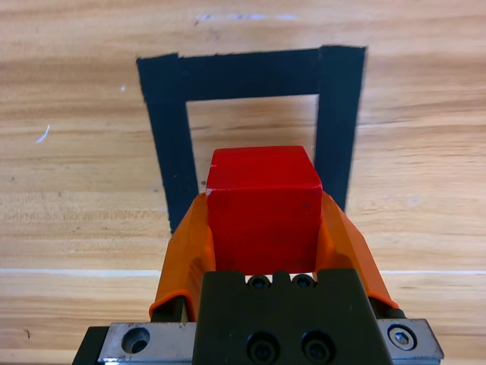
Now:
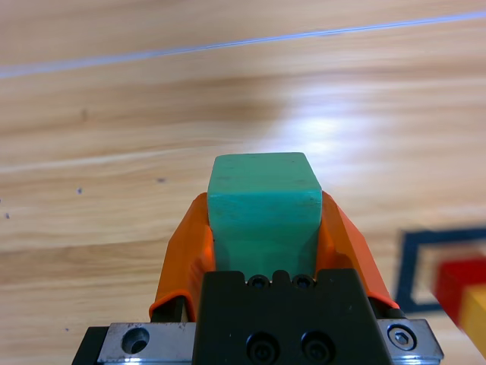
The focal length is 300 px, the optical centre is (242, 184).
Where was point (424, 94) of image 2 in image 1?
out of view
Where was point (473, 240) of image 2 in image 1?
[266, 85]
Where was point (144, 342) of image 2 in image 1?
on the gripper
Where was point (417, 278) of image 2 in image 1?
[191, 162]
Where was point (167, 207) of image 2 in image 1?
out of view
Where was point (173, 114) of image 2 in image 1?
out of view
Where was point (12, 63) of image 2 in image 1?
out of view
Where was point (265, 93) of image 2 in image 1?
out of view
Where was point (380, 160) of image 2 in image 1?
out of view
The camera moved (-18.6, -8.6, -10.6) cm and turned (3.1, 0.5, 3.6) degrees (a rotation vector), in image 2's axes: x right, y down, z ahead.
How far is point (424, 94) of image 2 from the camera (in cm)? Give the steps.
In image 1: out of view, so can't triangulate
Depth by eye ≈ 19.8 cm
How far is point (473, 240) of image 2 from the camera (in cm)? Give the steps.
In image 1: (266, 85)
Lens distortion: small
With the camera's turn undone = (266, 85) rotated by (-3.1, -0.5, -3.6) degrees = (257, 102)
Parallax in x = 257 - 473 = -216 px
Pixels from centre = 257 - 242 = 15 px
Depth = (focal length × move right - pixels from centre × move ahead) / parallax = (300 × (-18.6) - 15 × (-10.6)) / (-216) = (-5580 - (-159)) / (-216) = -5421 / (-216) = 25.1 cm
